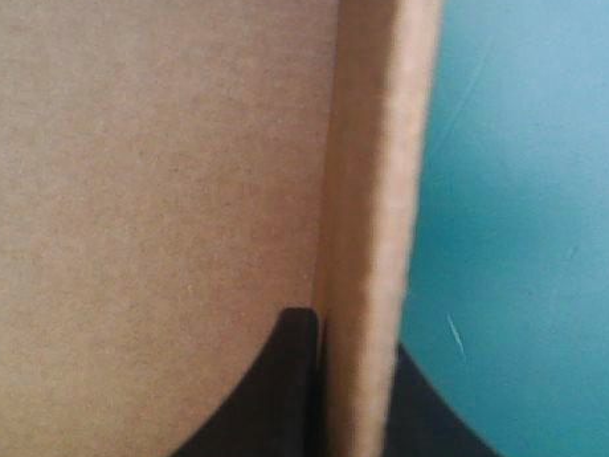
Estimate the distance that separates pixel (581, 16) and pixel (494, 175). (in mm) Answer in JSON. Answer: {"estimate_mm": 41}
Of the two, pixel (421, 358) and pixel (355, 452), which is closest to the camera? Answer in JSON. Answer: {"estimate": "pixel (355, 452)"}
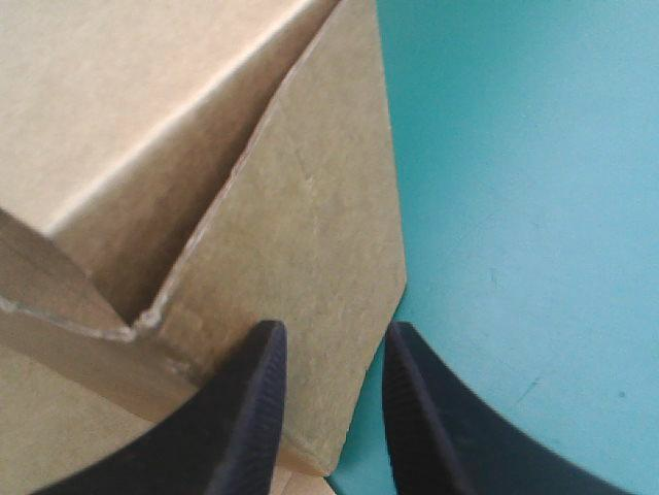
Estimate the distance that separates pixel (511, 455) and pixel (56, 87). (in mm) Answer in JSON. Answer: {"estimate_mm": 99}
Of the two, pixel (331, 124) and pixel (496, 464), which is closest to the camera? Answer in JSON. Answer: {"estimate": "pixel (496, 464)"}
